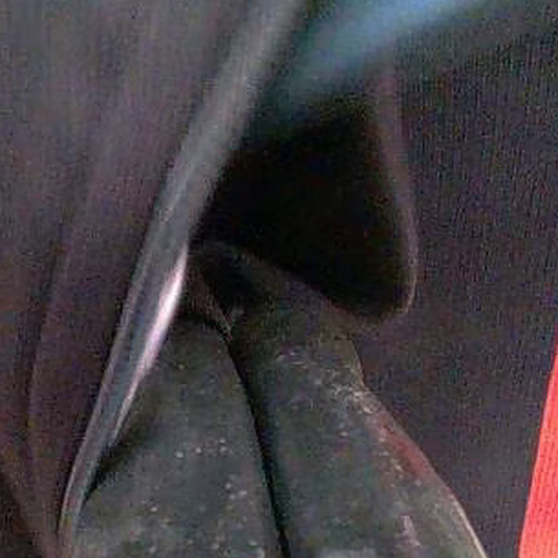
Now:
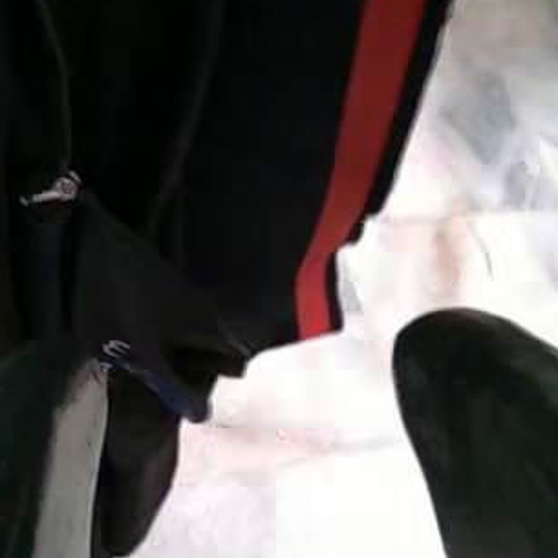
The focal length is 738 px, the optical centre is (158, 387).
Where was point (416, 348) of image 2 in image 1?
on the gripper
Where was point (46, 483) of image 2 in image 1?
on the gripper
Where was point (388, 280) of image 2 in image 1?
hidden
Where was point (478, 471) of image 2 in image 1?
on the gripper
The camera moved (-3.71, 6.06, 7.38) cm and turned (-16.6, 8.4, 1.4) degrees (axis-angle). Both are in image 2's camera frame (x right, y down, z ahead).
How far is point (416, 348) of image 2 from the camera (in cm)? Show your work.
Match in image 1: it moves with the camera, so can't triangulate
Estimated depth ≈ 9.6 cm
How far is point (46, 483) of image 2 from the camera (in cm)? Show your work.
Match in image 1: it moves with the camera, so can't triangulate
Estimated depth ≈ 6.5 cm
